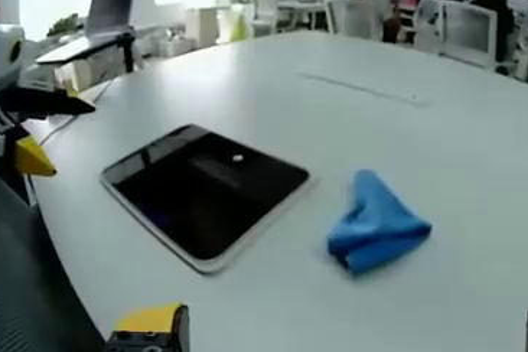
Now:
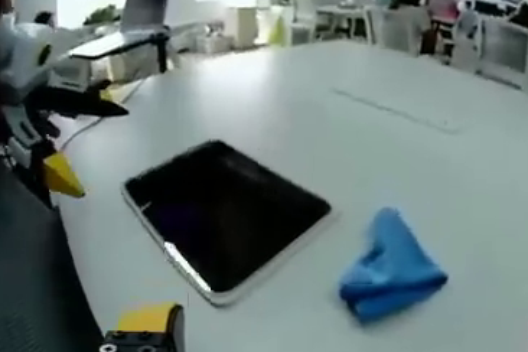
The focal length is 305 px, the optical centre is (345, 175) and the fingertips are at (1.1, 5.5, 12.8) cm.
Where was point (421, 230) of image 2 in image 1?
[399, 189]
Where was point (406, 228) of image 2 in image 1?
[385, 187]
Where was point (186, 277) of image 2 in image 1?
[171, 249]
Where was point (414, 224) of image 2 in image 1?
[392, 184]
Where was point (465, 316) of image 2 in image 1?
[452, 264]
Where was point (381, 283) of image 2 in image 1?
[368, 233]
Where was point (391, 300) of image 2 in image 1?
[380, 249]
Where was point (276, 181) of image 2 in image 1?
[252, 155]
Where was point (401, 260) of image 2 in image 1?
[384, 213]
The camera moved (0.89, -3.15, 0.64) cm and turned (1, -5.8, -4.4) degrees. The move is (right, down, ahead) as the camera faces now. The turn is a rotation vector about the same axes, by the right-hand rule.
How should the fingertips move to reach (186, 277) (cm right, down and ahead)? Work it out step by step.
In image 1: (171, 249)
Lens distortion: too large to triangulate
Depth by eye ≈ 23.0 cm
Right of the camera ≈ -13.9 cm
Down from the camera ≈ 8.9 cm
Offset = (right, down, depth) − fingertips = (-13.9, 8.9, 23.0) − (1.1, 5.5, 12.8) = (-15.0, 3.4, 10.2) cm
Between the fingers? no
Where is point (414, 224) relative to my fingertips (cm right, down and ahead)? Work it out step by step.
In image 1: (392, 184)
Lens distortion: small
Without the rotation = (392, 184) rotated by (-1, 5.8, 4.4) degrees = (423, 194)
Parallax in y = 194 − 224 = -30 px
Pixels from centre = 194 − 175 = 19 px
Depth = (focal length × move down − pixels from centre × move ahead) / parallax = (305 × (-3.15) − 19 × 0.64) / (-30) = (-960.75 − 12.16) / (-30) = -972.91 / (-30) = 32.4 cm
Right of the camera ≈ 7.6 cm
Down from the camera ≈ 5.3 cm
Offset = (right, down, depth) − fingertips = (7.6, 5.3, 32.4) − (1.1, 5.5, 12.8) = (6.5, -0.2, 19.6) cm
Between the fingers? no
